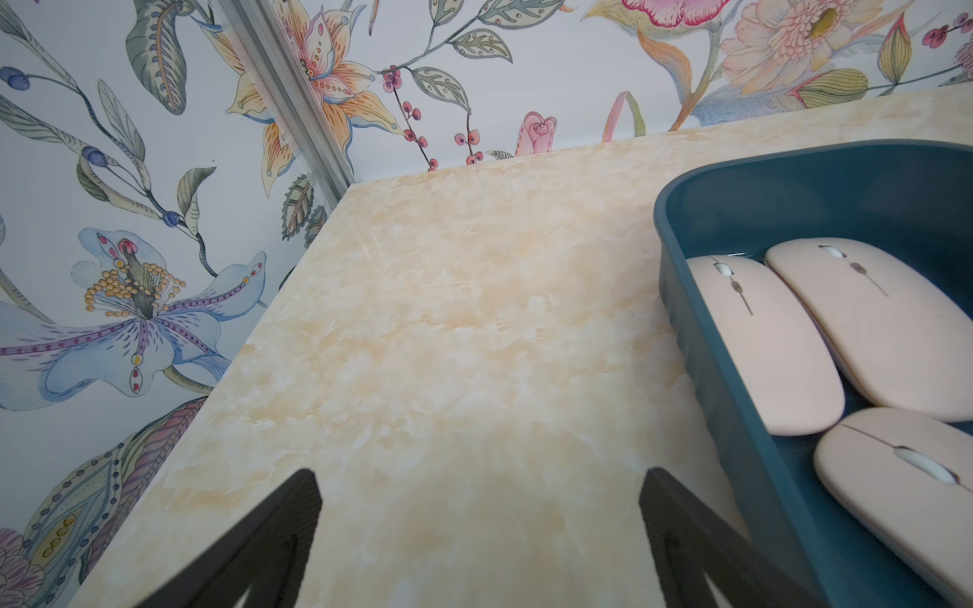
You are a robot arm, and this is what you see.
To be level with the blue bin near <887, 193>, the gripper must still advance 137 mm.
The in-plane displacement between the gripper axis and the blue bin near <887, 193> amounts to 232 mm right and 50 mm up.
